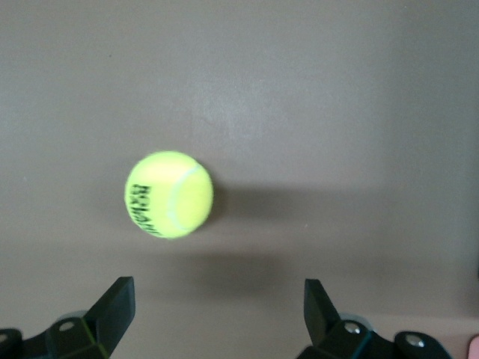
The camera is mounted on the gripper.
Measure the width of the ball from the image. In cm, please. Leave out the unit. 6.7
